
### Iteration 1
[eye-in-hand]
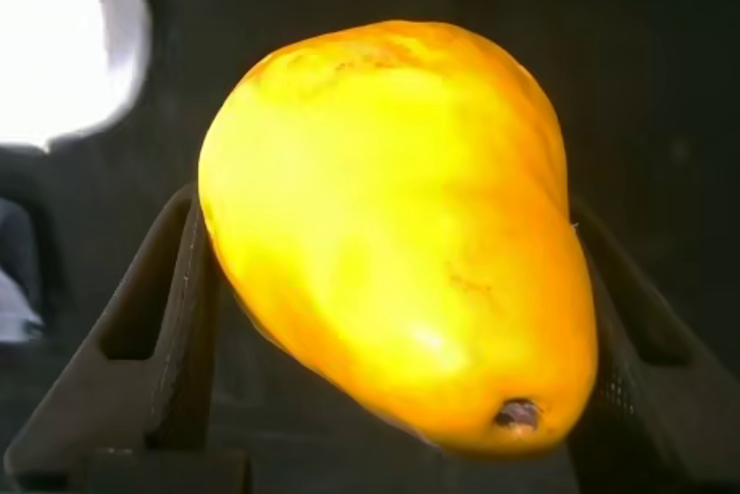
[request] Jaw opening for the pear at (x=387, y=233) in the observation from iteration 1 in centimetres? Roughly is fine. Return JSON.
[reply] {"answer_cm": 6}

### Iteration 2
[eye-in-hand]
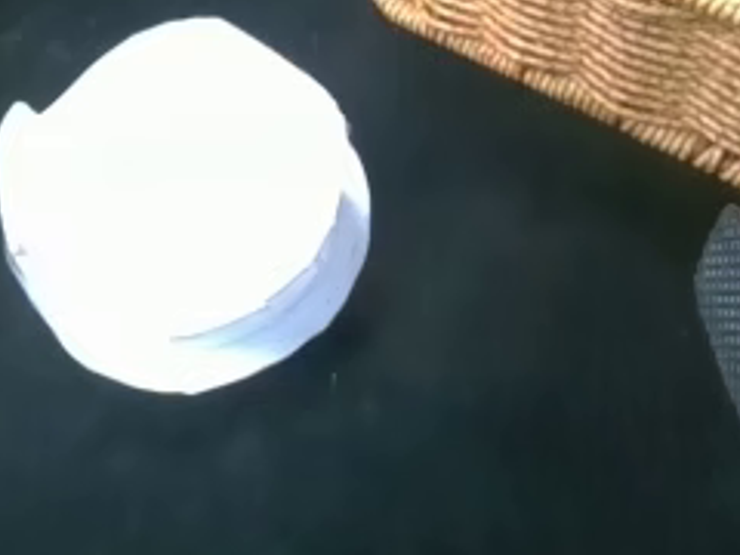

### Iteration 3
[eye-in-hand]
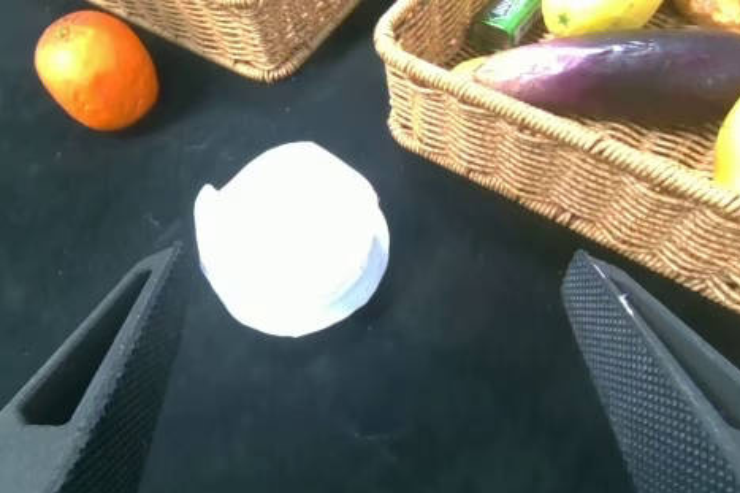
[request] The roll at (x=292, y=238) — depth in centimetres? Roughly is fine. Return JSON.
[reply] {"answer_cm": 27}
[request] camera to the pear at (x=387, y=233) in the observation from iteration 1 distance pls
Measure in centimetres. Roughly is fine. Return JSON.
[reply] {"answer_cm": 7}
